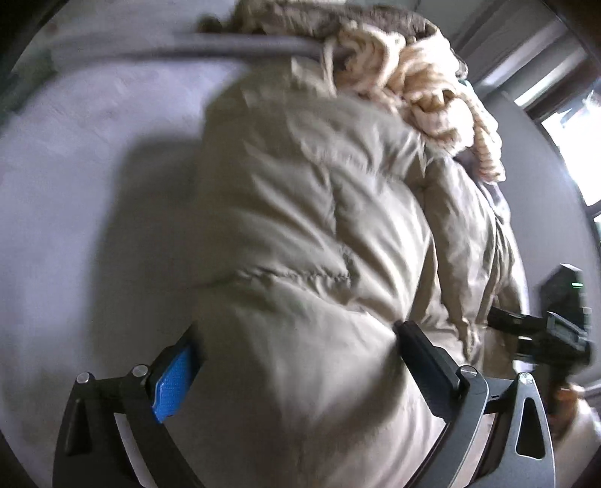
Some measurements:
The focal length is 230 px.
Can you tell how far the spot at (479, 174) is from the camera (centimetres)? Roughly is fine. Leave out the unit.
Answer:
46
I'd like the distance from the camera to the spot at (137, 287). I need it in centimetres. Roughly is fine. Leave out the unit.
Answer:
15
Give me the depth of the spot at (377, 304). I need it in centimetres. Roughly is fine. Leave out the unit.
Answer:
10
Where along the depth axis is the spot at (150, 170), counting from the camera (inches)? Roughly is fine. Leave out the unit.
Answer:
7
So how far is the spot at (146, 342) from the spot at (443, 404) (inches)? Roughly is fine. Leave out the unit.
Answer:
7
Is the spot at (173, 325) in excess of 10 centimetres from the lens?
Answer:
yes
